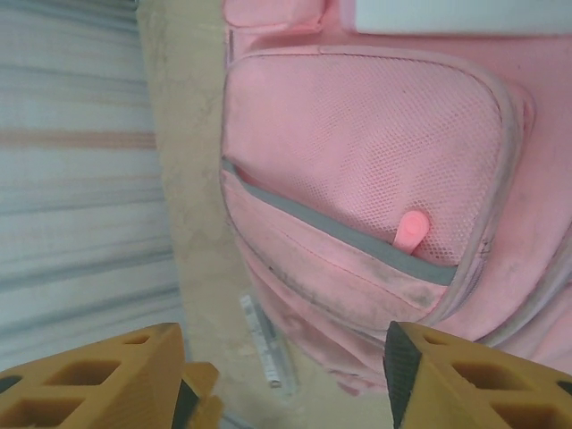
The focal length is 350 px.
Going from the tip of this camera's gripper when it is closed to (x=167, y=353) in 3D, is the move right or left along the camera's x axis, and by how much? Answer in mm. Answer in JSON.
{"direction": "left", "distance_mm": 30}

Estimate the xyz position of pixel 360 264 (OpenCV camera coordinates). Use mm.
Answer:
(42, 30, 201)

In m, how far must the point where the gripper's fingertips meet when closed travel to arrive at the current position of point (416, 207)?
0.11

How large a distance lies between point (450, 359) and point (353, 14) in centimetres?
18.4

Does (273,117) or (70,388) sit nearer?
(70,388)

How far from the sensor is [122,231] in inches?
23.58

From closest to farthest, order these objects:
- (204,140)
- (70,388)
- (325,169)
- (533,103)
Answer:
1. (70,388)
2. (533,103)
3. (325,169)
4. (204,140)

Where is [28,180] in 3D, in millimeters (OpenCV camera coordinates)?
(-390, -50, 519)

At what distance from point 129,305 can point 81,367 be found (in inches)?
23.17

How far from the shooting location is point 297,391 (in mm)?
400

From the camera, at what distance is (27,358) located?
0.51 metres

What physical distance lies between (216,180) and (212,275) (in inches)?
5.83

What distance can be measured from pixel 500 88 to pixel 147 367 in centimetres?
16.2

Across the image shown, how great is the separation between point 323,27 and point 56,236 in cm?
52.3

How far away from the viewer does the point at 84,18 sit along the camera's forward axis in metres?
0.58

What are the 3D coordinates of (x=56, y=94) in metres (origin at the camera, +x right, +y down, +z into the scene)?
(-0.368, -0.190, 0.550)

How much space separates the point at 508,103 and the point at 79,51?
2.141 feet

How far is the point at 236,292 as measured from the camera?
1.576ft

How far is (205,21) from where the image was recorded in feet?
1.49

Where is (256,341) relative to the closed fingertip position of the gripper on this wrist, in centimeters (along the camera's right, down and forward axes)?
(-3.8, 11.9, 32.7)

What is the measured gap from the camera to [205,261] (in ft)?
1.77

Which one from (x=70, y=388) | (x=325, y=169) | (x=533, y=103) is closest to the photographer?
(x=70, y=388)

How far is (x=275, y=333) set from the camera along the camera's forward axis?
0.41 metres

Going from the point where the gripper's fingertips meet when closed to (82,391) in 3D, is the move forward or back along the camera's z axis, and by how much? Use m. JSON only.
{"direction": "back", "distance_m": 0.034}

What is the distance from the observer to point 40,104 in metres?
0.54

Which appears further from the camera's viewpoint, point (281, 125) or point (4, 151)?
point (4, 151)
